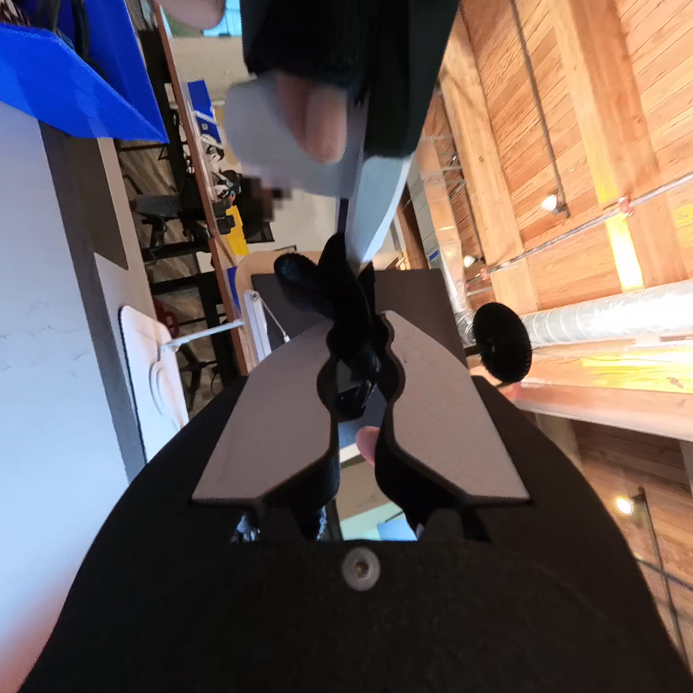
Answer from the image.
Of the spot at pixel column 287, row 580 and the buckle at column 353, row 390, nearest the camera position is the spot at pixel column 287, row 580.
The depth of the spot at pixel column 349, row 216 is 0.112 m.
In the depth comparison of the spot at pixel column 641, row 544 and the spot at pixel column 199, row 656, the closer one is the spot at pixel column 199, row 656.
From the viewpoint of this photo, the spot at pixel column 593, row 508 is 0.059 m away.
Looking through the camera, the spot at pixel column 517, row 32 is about 2.708 m away.
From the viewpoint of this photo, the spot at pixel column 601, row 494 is 3.024 m away.
